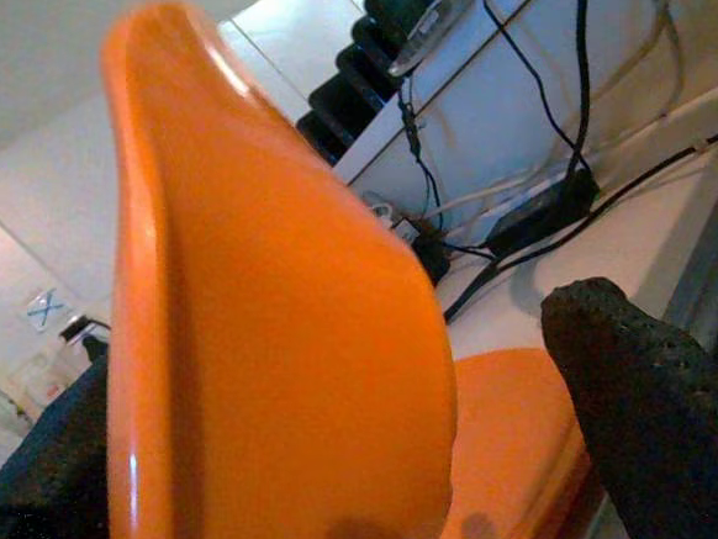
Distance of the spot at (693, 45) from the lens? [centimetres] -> I'd estimate 38.2 cm.
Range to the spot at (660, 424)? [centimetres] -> Roughly 6.4 cm.
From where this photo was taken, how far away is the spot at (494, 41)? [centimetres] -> Roughly 47.3 cm.
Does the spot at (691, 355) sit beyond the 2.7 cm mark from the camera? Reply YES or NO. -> YES
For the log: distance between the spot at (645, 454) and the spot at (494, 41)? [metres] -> About 0.485 m.
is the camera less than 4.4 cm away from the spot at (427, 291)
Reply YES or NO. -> NO
